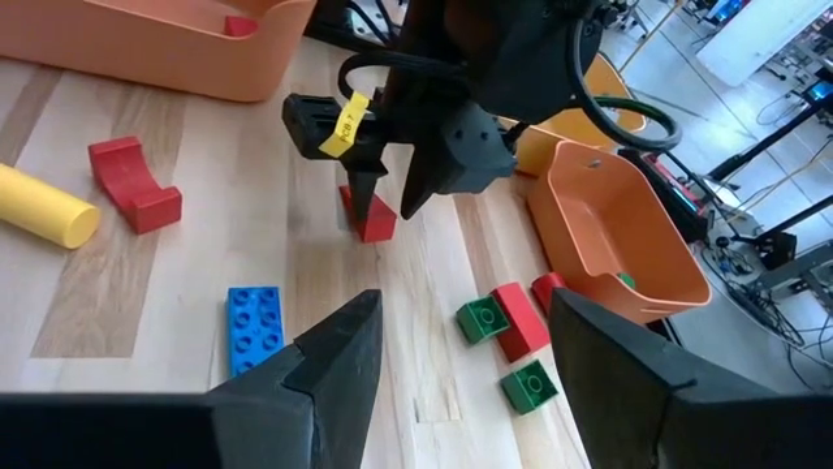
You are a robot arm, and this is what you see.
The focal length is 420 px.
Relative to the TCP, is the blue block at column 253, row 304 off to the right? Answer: no
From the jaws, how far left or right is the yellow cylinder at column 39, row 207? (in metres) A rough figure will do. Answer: left by 0.24 metres
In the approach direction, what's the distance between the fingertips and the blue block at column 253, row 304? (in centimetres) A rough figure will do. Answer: approximately 15 centimetres
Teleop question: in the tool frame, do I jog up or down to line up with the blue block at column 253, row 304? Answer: down
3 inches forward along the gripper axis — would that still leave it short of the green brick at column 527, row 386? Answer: yes
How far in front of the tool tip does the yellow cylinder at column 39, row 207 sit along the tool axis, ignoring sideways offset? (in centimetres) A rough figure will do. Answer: approximately 14 centimetres
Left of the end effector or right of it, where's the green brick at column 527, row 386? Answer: right
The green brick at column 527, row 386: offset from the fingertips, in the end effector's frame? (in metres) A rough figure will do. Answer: right by 0.07 metres / down by 0.17 metres / forward by 0.18 metres
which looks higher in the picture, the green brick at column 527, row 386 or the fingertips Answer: the fingertips
